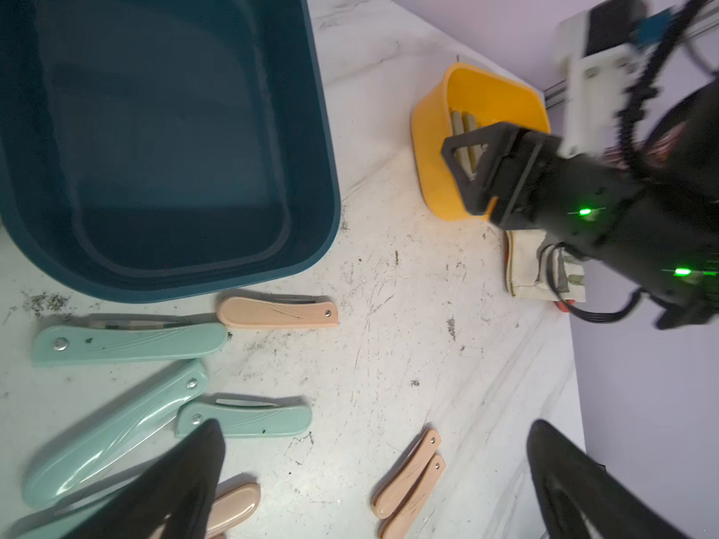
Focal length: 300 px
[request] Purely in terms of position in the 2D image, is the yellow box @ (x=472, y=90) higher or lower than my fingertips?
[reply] higher
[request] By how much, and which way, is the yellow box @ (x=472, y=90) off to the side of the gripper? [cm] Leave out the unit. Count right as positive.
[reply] +11.9
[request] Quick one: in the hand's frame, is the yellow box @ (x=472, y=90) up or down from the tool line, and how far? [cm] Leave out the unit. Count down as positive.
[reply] -10.0
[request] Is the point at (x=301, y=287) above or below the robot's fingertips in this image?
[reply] above
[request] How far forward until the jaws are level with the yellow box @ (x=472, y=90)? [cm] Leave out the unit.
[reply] 37.9
